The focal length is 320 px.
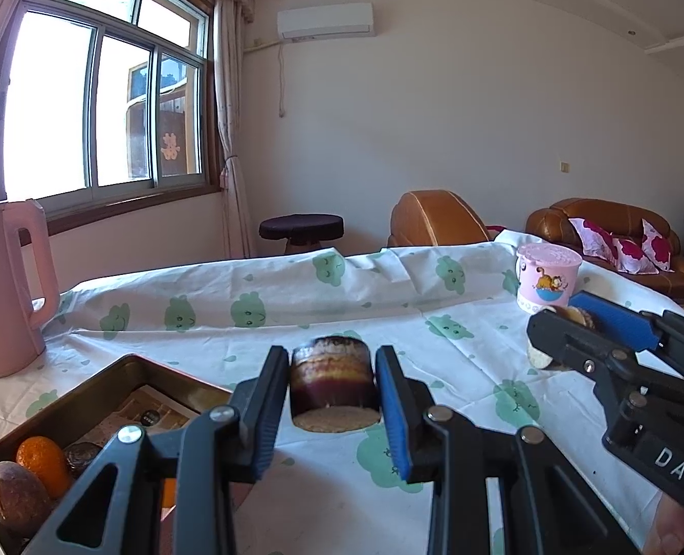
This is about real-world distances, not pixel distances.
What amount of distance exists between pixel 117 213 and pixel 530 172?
2.96 metres

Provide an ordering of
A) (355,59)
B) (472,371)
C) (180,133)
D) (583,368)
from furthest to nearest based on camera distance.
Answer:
1. (355,59)
2. (180,133)
3. (472,371)
4. (583,368)

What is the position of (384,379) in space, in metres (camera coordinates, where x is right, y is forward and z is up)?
(0.014, 0.100, -0.034)

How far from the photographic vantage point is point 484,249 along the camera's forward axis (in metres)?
0.48

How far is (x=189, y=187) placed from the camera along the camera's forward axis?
1.83 meters

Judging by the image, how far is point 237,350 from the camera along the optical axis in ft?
1.05

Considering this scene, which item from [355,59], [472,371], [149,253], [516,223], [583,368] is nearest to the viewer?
[583,368]

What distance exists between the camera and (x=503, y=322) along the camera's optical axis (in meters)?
0.37

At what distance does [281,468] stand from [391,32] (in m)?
2.84

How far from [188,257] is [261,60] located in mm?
1794

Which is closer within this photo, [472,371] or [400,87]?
[472,371]

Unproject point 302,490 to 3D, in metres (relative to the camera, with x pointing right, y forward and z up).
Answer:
(-0.024, 0.164, -0.135)

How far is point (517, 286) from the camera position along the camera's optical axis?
448 mm

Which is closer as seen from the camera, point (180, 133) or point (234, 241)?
point (180, 133)

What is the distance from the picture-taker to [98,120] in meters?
1.05

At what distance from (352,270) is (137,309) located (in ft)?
0.98

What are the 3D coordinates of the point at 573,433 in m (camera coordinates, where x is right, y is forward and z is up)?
(0.188, 0.177, -0.125)

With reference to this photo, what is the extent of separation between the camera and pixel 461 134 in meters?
2.22

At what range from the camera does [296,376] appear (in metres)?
0.11

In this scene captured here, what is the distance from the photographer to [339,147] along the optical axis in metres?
2.36

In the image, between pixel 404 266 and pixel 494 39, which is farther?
pixel 494 39

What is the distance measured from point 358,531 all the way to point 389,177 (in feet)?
8.14

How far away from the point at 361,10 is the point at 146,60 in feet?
5.52
